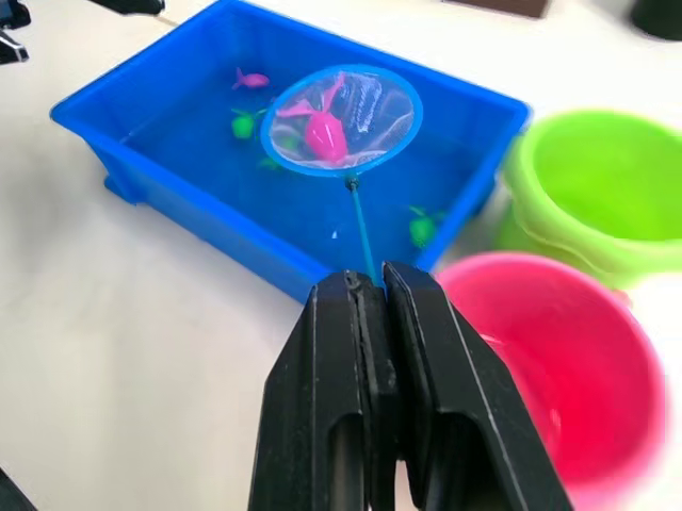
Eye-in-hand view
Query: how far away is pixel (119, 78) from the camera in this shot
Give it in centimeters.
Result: 31.3 centimeters
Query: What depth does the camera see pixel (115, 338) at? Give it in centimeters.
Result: 28.8 centimeters
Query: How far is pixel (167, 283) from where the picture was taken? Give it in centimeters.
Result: 31.1 centimeters
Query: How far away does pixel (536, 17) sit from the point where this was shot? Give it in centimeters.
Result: 50.0 centimeters
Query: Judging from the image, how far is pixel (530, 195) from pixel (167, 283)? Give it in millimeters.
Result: 253 millimeters
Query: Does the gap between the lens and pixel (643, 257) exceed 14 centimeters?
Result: yes
